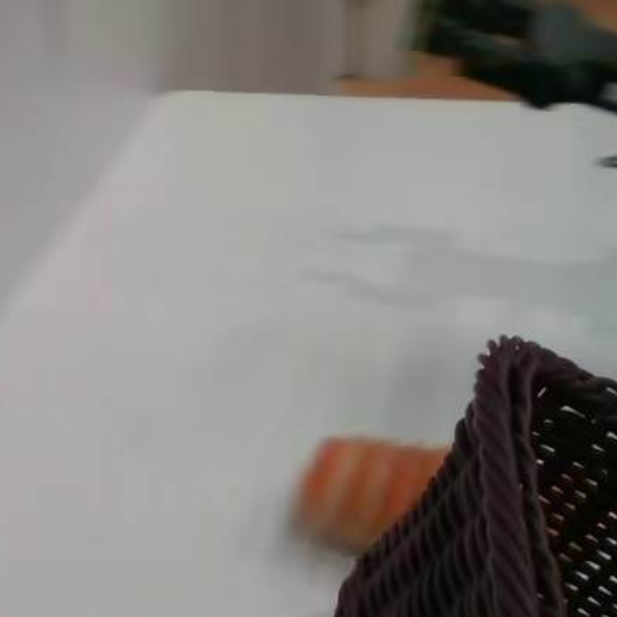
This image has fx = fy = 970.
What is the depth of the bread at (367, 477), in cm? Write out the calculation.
Physical span ≈ 7.4 cm
Endpoints: (329, 546), (388, 440)
Apparent span = √((388 − 329)² + (546 − 440)²) = 121 px
Distance = focal length × physical span ÷ apparent span = 970 × 7.4 ÷ 121 = 59.3 cm
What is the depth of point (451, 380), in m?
0.688
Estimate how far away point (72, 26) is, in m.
0.858
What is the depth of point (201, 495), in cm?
61.4
